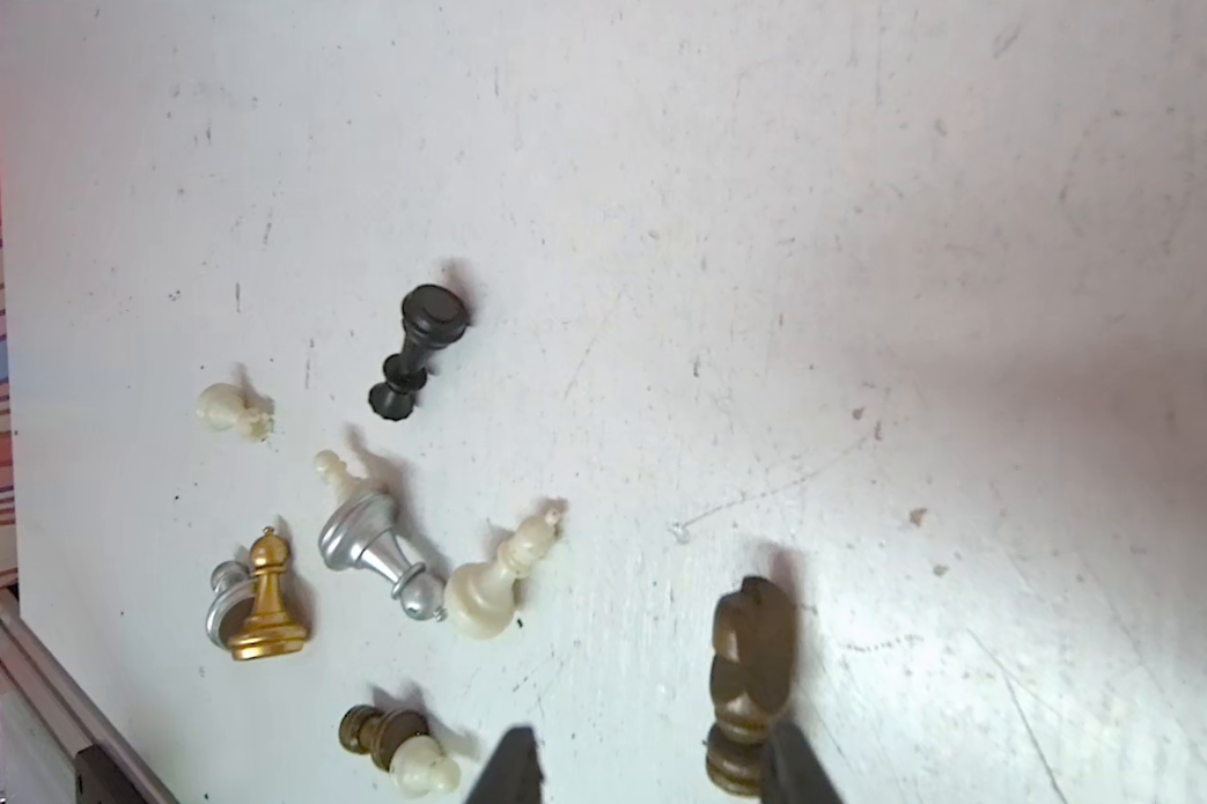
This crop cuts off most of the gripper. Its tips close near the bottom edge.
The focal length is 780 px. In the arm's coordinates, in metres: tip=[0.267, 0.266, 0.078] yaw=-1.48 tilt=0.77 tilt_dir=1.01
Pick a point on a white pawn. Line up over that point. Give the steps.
White pawn: at (480, 591)
Spot straight below the gripper: (882, 592)
Error right in the picture ≈ -0.106 m
Error up in the picture ≈ -0.020 m
Picture right, in the arm's axes = (cos(yaw), sin(yaw)) = (cos(-1.48), sin(-1.48)) = (0.091, -0.996)
Picture up, in the arm's axes = (-sin(yaw), cos(yaw)) = (0.996, 0.091)
Move = error right × picture right + error up × picture up = -0.106 × (0.091, -0.996) + (-0.020) × (0.996, 0.091) = (-0.030, 0.104) m
Target = tip + move = (0.267, 0.266) + (-0.030, 0.104) = (0.237, 0.370) m
Distance to move = √((-0.030)² + 0.104²) = 0.108 m
Lined up already (within 0.02 m)? 0.108 ≥ 0.02, so no
